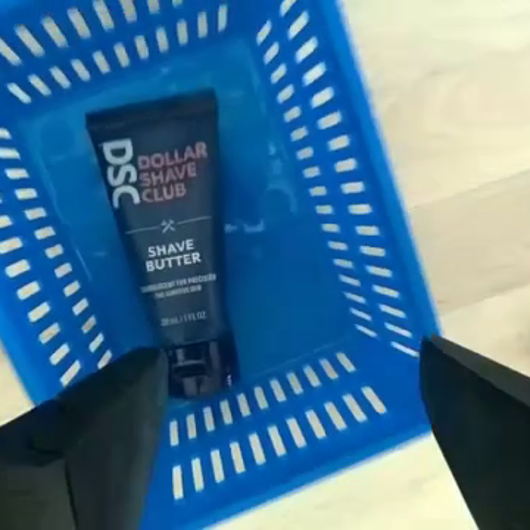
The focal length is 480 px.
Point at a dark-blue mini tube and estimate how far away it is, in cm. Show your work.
Location: (162, 236)
Endpoints: (149, 100), (206, 395)
Span in pixels = √((206 − 149)² + (395 − 100)²) = 300 px
Actual span ≈ 10.7 cm
Distance from the camera = focal length × actual span / span in pixels = 480 × 10.7 / 300 = 17.1 cm
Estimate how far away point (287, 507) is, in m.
0.209
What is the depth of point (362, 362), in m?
0.178
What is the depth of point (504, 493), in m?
0.076
